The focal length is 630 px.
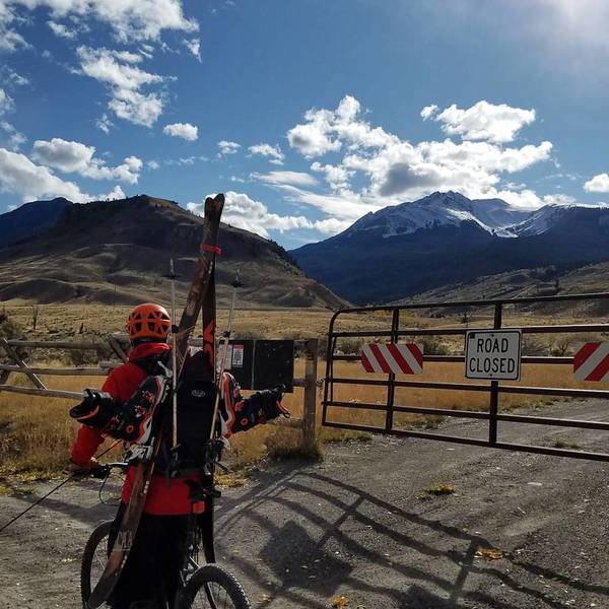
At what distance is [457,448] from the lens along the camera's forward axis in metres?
9.36

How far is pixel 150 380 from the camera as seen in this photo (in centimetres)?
337

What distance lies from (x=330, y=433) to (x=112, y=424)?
23.5 ft

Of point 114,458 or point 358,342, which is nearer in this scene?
point 114,458

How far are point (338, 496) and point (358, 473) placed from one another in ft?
3.40

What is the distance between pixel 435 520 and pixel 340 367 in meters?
17.0

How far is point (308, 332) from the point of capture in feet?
168

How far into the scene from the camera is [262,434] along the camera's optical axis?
9.74 meters

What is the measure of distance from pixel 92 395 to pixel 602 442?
907 centimetres

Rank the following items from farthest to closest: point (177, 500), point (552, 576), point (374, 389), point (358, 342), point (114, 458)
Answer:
point (358, 342) → point (374, 389) → point (114, 458) → point (552, 576) → point (177, 500)

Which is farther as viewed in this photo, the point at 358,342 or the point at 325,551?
the point at 358,342

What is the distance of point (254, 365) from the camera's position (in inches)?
368

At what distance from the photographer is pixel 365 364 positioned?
28.2ft

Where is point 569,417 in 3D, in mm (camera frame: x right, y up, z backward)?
(5157, -2199, -12336)

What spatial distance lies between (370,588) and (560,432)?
23.1 ft

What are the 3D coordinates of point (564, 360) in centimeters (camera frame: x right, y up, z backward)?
(268, -58, -654)

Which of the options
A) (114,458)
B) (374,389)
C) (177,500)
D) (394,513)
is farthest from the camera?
(374,389)

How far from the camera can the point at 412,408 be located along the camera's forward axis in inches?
316

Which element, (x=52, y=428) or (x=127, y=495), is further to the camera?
(x=52, y=428)

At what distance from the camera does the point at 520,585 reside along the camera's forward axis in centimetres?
475

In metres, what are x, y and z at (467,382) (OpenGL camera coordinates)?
(4.64, -2.21, -18.08)

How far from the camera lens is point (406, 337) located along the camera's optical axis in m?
33.8

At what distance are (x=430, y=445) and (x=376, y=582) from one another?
16.8 feet
